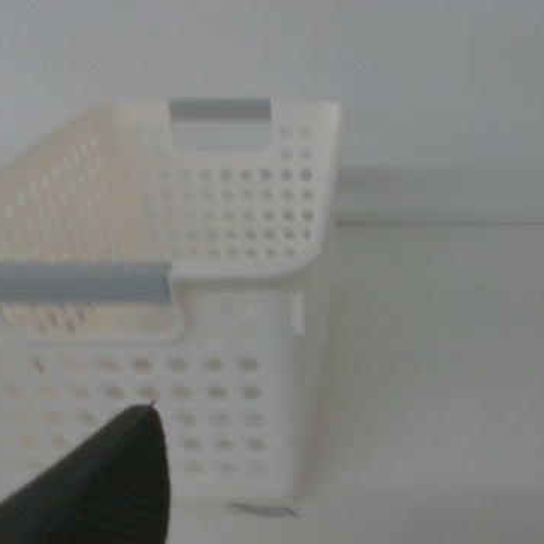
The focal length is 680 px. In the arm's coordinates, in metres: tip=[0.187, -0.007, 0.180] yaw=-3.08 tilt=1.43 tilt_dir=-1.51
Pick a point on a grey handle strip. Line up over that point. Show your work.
Grey handle strip: pixel (12, 281)
Where the gripper would land: below the image
Gap right in the image ≈ -0.135 m
Gap up in the image ≈ 0.142 m
Image right, in the arm's axes = (cos(yaw), sin(yaw)) = (cos(-3.08), sin(-3.08)) = (-0.998, -0.062)
Image up, in the arm's axes = (-sin(yaw), cos(yaw)) = (0.062, -0.998)
Move = gap right · image right + gap up · image up = -0.135 · (-0.998, -0.062) + 0.142 · (0.062, -0.998) = (0.144, -0.133) m
New position = tip + move = (0.187, -0.007) + (0.144, -0.133) = (0.331, -0.140) m
Distance to move = √(0.144² + (-0.133)²) = 0.196 m
Lined up already (within 0.02 m)? 0.196 ≥ 0.02, so no
